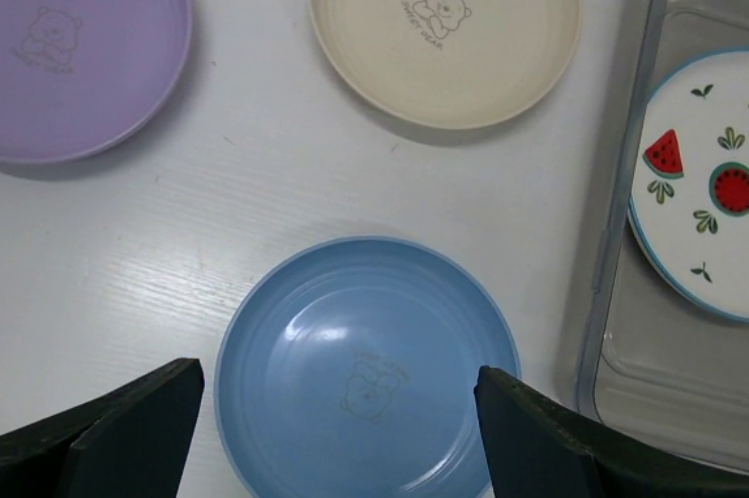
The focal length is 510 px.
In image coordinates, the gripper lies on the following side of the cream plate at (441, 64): left.
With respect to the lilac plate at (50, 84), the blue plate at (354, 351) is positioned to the right in the frame.
